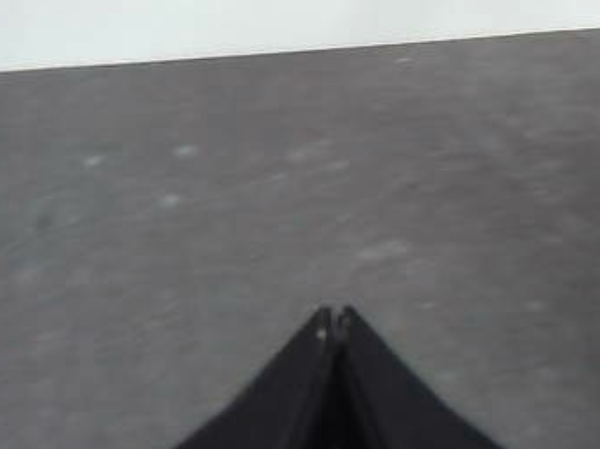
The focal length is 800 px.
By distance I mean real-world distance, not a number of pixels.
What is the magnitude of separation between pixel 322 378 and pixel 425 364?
28.4cm

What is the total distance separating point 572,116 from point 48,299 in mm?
416

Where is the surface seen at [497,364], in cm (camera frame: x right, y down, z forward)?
(9.4, 6.6, 38.4)

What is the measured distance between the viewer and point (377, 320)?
0.412 meters

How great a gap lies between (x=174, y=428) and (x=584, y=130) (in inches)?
15.81

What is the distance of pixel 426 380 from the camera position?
0.375 m

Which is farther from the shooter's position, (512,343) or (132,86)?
(132,86)

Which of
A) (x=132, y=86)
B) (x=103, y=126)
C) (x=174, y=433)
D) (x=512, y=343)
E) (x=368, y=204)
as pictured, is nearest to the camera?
(x=174, y=433)

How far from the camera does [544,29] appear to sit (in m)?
0.801

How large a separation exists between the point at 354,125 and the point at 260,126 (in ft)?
0.237

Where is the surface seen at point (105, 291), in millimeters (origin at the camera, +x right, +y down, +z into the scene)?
(-102, 35, 435)

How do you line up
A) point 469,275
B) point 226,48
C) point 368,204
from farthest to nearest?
point 226,48
point 368,204
point 469,275

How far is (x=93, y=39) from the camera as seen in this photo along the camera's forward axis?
0.711 metres

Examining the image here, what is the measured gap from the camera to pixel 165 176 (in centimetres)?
54.5

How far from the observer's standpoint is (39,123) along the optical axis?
0.620 m

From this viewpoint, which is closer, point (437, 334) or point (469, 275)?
point (437, 334)

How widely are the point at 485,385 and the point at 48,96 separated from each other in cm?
45.0

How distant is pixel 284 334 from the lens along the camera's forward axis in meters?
0.403

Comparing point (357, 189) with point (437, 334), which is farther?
point (357, 189)

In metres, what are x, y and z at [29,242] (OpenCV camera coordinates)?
(-0.156, 0.010, 0.476)

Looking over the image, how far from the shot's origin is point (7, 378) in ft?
1.244

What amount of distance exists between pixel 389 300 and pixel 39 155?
285 mm

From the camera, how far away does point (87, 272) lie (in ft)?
1.481
